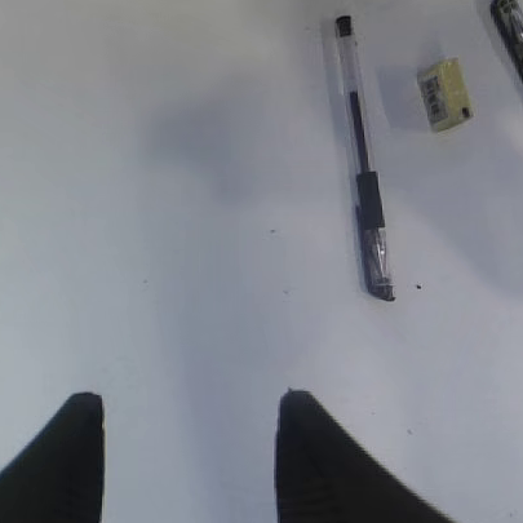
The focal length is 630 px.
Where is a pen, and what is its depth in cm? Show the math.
Pixel: (369, 208)
Opposite edges: (343, 17), (381, 299)
Span in pixels = √((381 - 343)² + (299 - 17)²) = 285 px
Actual span ≈ 14.9 cm
Distance = focal length · actual span / span in pixels = 630 · 14.9 / 285 = 32.9 cm
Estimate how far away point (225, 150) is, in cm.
32.9
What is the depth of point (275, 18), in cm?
33.6
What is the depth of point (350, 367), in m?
0.33
